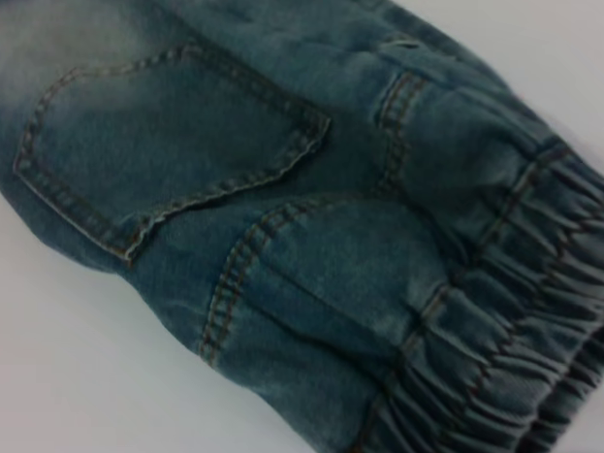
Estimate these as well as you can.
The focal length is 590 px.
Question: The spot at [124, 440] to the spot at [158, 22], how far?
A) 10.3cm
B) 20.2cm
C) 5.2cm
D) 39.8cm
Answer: B)

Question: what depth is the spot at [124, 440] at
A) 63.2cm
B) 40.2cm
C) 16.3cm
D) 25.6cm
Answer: D)

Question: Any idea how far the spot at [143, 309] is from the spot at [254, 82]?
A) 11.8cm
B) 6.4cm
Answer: A)

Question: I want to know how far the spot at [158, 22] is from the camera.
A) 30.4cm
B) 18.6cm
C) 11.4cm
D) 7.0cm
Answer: A)

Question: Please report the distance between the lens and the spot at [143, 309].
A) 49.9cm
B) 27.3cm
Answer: B)

